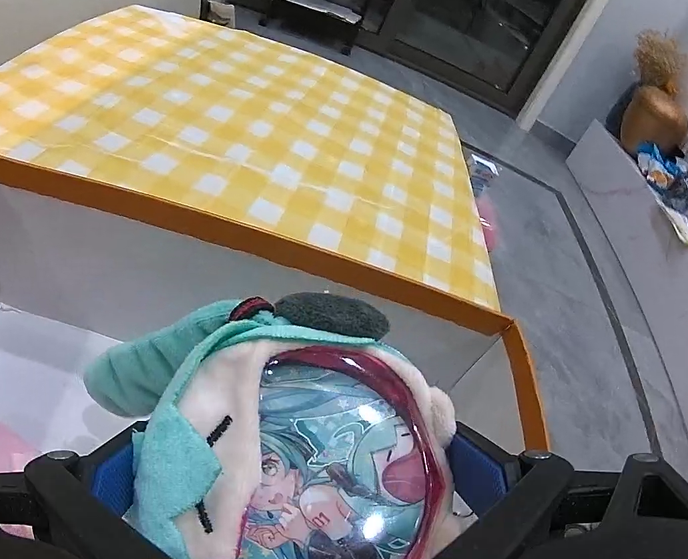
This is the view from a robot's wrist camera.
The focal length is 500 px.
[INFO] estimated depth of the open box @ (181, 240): 22.6 centimetres
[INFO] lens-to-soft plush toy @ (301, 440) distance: 12.1 centimetres
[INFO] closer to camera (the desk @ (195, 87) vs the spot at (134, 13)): the desk @ (195, 87)
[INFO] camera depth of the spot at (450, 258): 48.6 centimetres
